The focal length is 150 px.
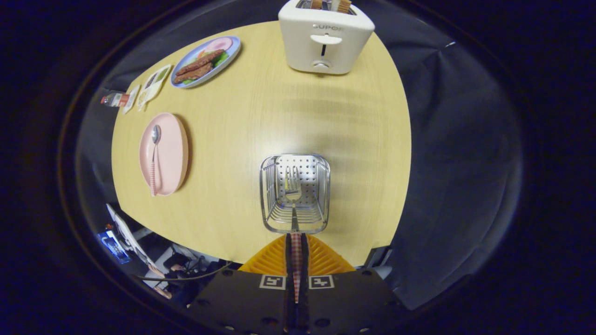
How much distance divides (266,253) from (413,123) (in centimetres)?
67.7

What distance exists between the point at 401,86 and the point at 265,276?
43.4cm

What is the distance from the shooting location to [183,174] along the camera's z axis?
245 mm

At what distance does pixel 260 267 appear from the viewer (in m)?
0.08

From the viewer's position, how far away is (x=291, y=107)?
254 millimetres

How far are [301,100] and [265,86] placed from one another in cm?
8.5

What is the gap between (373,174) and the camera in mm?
270

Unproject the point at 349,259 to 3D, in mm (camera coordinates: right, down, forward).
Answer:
(116, 250, 295)

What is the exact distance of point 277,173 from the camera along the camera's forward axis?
255mm

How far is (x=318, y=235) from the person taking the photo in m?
0.28

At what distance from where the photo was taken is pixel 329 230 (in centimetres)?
28.4

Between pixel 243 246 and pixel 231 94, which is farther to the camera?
pixel 243 246

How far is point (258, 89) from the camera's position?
24.7cm

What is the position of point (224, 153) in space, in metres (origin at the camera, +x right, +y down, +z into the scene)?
(-0.152, -0.041, 0.263)

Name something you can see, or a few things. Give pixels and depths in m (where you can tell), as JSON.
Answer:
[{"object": "wire cutlery holder", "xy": [310, 180]}, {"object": "white toaster", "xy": [325, 39]}, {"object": "pink plate", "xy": [170, 153]}, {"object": "pale wood-grain table", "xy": [260, 121], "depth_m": 0.257}, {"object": "lit screen", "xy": [112, 244]}]

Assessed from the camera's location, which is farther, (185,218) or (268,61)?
(185,218)

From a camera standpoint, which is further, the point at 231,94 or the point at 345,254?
the point at 345,254

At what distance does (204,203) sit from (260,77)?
33.1 centimetres
